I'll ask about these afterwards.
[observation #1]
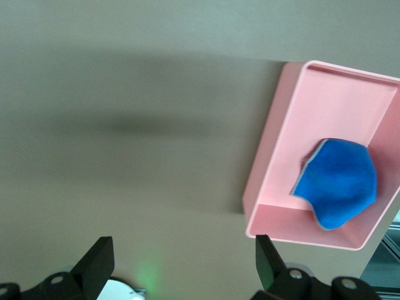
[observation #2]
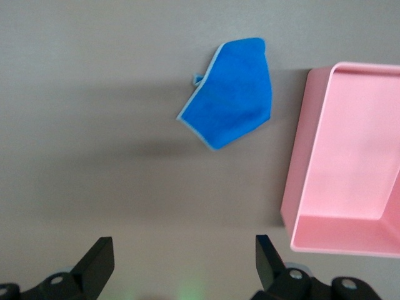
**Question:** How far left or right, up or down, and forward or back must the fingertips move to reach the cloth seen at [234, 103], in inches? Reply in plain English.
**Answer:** The cloth seen at [234, 103] is 2.8 inches to the right, 4.4 inches up and 11.1 inches forward.

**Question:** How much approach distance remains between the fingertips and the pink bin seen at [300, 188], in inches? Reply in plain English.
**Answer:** 9.6 inches more.

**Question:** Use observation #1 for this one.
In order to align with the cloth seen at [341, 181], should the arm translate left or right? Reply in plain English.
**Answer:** Easy: right.

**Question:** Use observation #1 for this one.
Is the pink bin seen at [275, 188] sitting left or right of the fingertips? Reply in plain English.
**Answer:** Easy: right.

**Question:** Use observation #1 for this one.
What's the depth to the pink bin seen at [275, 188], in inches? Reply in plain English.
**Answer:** About 20.9 inches.

